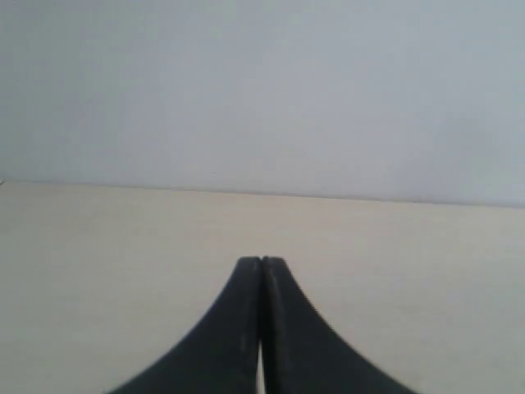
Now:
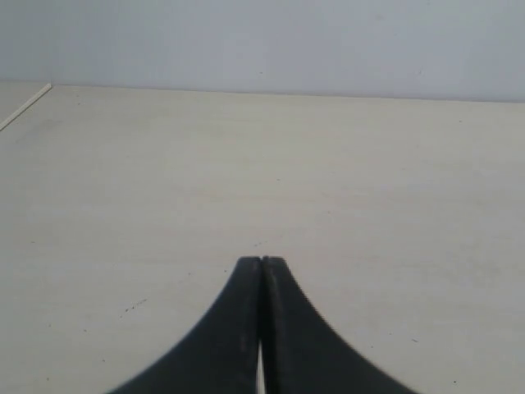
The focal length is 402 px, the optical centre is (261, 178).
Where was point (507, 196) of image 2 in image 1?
[432, 301]
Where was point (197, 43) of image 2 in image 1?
[151, 146]
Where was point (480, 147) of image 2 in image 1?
[408, 249]
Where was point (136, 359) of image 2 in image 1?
out of view
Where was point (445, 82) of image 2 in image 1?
[378, 183]
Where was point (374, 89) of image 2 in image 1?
[316, 188]
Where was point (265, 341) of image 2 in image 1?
on the gripper
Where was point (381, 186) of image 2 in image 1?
[321, 292]
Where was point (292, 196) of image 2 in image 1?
hidden
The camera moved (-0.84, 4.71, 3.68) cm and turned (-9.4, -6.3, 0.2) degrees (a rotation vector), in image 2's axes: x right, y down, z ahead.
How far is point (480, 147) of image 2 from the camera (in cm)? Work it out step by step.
Match in image 1: (408, 249)
Lens distortion: small
With the camera's turn undone = (408, 249) rotated by (9.4, 6.3, -0.2) degrees = (458, 183)
Parallax in y = 183 - 147 = 36 px
Pixels from centre = 183 - 178 = 5 px
Depth = (focal length * move down - pixels from centre * move ahead) / parallax = (402 * 4.71 - 5 * 3.68) / 36 = (1893.42 - 18.4) / 36 = 1875.02 / 36 = 52.1 cm
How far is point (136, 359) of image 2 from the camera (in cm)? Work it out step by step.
Match in image 1: out of view, so can't triangulate
Depth by eye ~ 28.6 cm
